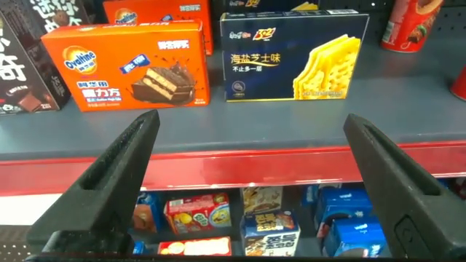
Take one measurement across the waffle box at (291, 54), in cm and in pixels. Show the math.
True span ≈ 16.1 cm
Endpoints: (223, 57), (357, 53)
Span in the image = √((357 - 223)² + (57 - 53)²) = 134 px
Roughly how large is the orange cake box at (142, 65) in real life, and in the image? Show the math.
True span ≈ 17.4 cm
Endpoints: (59, 70), (205, 62)
Span in the image = √((205 - 59)² + (70 - 62)²) = 146 px
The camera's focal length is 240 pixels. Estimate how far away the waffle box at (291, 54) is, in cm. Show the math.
Depth = focal length × true span / span in the image = 240 × 16.1 / 134 = 28.8 cm
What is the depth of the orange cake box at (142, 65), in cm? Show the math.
Depth = focal length × true span / span in the image = 240 × 17.4 / 146 = 28.6 cm
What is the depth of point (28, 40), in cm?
27.7
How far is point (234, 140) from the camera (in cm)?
26.1
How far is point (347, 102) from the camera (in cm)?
31.3
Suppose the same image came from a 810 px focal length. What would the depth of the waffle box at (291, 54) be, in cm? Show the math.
Depth = focal length × true span / span in the image = 810 × 16.1 / 134 = 97.3 cm
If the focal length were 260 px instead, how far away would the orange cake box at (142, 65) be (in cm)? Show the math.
Depth = focal length × true span / span in the image = 260 × 17.4 / 146 = 31.0 cm
